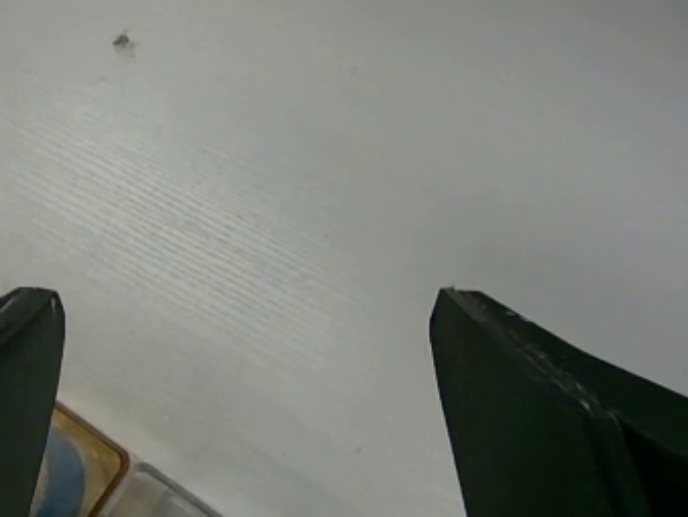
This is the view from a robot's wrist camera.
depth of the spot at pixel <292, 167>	17 inches
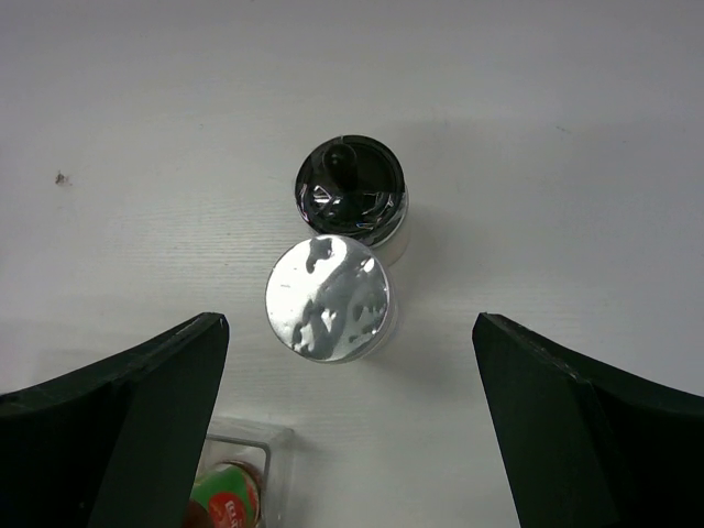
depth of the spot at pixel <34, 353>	14 inches
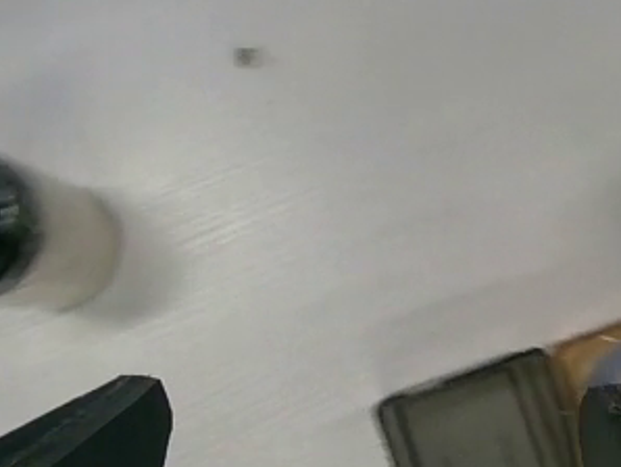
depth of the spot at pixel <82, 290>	16 inches
